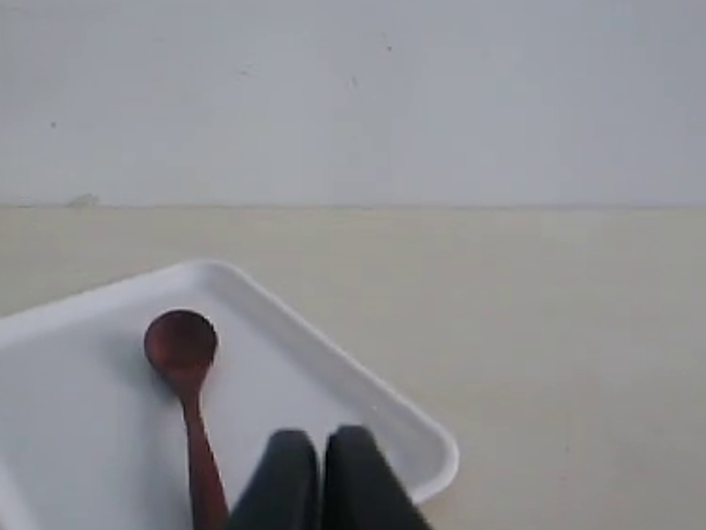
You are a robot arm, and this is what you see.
I'd like the distance from the camera to the spot at pixel <83, 448>. (Unit: m) Just the number.
Answer:
0.45
Of the spot at pixel <66, 476> and the spot at pixel <596, 373>, which is a longer way from the camera?
Answer:
spot at pixel <596, 373>
i need the depth for the spot at pixel <163, 482>
(Unit: m) Just the number.
Answer:
0.43
Give me the depth of the spot at pixel <448, 246>. (Unit: m) Just the number.
Answer:
0.65
